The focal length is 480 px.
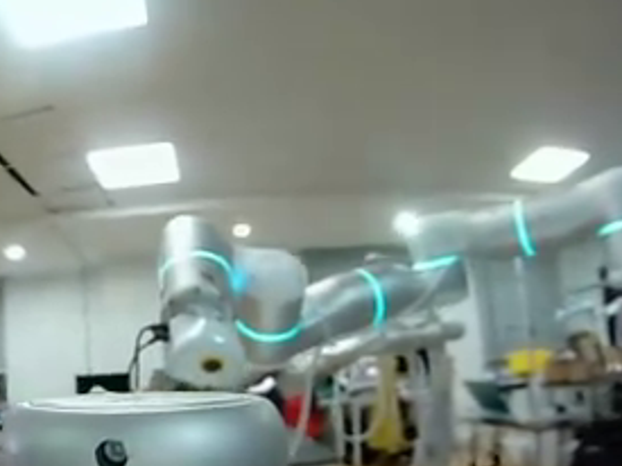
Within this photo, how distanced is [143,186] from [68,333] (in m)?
2.074

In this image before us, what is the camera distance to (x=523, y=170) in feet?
14.195

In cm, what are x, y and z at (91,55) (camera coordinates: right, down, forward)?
(-101.6, -94.0, 212.4)

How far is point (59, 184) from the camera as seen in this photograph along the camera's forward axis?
3280mm

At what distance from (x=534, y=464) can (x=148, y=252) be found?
4271 mm

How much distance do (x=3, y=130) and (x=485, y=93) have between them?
3087 mm

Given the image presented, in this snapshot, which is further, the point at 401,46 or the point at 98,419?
the point at 401,46

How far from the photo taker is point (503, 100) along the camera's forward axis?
10.262 feet

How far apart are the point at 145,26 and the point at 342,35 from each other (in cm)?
98.6

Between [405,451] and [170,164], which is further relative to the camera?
[405,451]

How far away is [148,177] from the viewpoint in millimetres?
3505

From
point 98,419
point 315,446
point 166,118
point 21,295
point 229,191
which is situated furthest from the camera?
point 21,295

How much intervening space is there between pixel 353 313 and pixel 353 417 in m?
4.668

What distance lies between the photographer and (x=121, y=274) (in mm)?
4923

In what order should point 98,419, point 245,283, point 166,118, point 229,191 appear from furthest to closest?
point 229,191
point 166,118
point 245,283
point 98,419

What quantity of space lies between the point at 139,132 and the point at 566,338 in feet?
13.841

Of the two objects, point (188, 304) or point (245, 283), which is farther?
point (245, 283)

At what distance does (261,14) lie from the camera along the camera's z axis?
2.159 meters

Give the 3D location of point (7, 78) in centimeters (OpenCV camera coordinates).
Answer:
(-147.2, -88.8, 204.6)

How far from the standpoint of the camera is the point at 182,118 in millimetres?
2888

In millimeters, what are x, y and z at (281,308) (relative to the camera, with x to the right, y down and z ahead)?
(-42, 110, 692)

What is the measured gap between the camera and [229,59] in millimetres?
2447

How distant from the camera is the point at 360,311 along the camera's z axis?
795 millimetres
